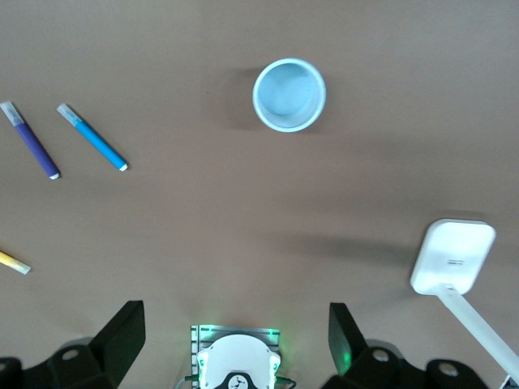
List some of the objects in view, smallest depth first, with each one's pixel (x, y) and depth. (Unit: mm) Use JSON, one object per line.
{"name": "light blue cup", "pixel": [289, 95], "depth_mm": 478}
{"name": "blue marker", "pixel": [63, 109], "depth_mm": 489}
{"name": "purple marker", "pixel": [25, 132], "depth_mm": 498}
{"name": "yellow marker", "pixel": [6, 259], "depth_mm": 597}

